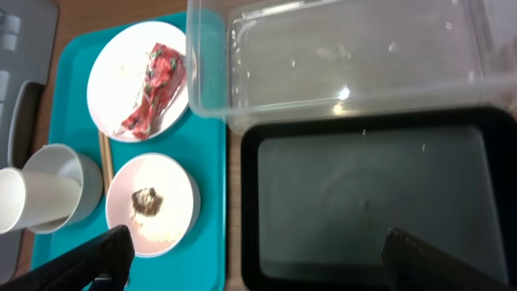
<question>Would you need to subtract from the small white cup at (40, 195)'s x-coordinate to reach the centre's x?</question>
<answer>No</answer>
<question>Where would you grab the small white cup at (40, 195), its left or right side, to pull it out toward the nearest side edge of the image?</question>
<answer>Left</answer>
